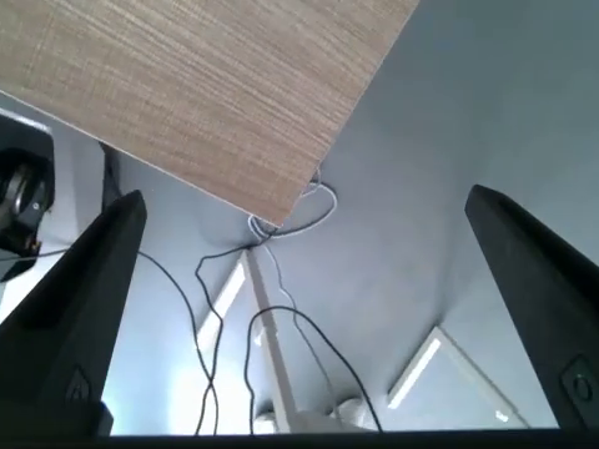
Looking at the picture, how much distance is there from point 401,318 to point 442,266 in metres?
0.212

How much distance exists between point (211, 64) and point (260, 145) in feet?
0.198

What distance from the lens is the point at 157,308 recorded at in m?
1.160

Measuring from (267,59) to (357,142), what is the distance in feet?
2.764

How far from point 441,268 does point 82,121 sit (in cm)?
120.2

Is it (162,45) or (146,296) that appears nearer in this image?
(162,45)

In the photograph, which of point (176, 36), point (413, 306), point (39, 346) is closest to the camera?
point (39, 346)

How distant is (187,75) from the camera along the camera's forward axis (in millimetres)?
249

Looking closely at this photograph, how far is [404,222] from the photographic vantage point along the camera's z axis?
1197mm

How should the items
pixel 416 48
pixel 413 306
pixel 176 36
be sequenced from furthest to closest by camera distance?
pixel 413 306
pixel 416 48
pixel 176 36

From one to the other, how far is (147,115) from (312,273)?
96.9 cm

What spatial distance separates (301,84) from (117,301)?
0.677 ft

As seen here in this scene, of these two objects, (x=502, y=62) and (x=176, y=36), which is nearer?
(x=176, y=36)

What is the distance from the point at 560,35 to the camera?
1099mm

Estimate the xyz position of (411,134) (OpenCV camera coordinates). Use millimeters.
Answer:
(296, -242, 1103)

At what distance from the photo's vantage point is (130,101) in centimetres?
24.7

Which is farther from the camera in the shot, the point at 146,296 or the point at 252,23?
the point at 146,296

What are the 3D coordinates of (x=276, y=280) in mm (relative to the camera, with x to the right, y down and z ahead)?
(-67, 157, 1161)

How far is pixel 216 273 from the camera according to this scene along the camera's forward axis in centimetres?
113.5

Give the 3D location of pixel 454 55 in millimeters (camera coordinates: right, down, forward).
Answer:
(396, -433, 1061)

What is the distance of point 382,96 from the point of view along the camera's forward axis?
3.447ft

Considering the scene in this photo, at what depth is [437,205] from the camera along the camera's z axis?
3.933 feet

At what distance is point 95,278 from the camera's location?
0.285 feet
